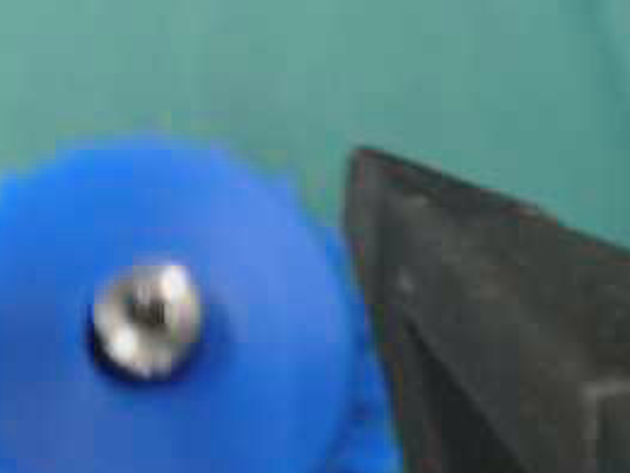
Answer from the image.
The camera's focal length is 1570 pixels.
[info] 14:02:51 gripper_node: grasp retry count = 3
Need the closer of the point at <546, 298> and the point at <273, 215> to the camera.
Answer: the point at <546, 298>
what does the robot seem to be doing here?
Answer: it seems to be bringing its gripper up close to a round part, maybe to grasp or work on it.
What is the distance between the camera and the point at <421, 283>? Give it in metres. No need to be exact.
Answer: 0.14 m
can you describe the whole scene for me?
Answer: it's a blurry close-up of a round blue part with a shiny metal piece in its face, at the left of the view. a dark, angular gripper finger comes in from the right, right next to it. the background is a plain teal-green surface.
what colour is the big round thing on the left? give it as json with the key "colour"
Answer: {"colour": "blue"}
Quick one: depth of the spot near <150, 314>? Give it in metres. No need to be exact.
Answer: 0.18 m
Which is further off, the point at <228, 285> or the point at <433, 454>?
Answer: the point at <228, 285>
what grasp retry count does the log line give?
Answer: the log line gives a grasp retry count of 3.
